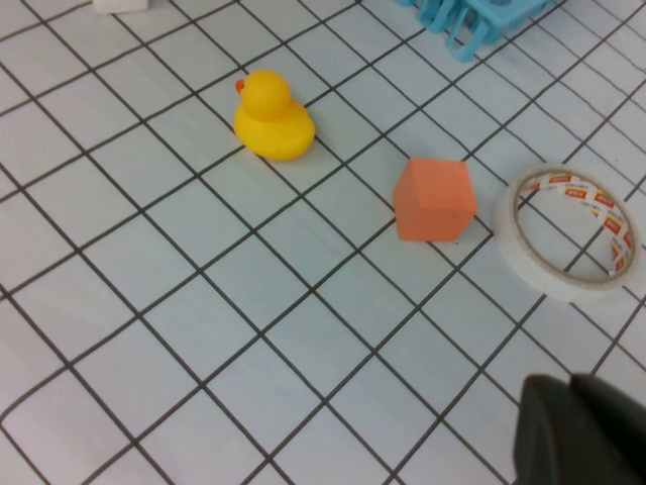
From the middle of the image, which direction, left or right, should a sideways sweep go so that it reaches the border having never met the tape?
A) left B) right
A)
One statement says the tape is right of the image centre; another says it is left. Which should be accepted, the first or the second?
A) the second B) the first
B)
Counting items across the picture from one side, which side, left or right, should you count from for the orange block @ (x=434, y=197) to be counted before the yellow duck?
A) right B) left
A)
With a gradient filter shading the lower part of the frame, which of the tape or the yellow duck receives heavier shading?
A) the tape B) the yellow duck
A)
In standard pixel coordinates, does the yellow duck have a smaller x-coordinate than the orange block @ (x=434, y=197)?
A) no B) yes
B)
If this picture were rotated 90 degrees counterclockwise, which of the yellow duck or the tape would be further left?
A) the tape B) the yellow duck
B)
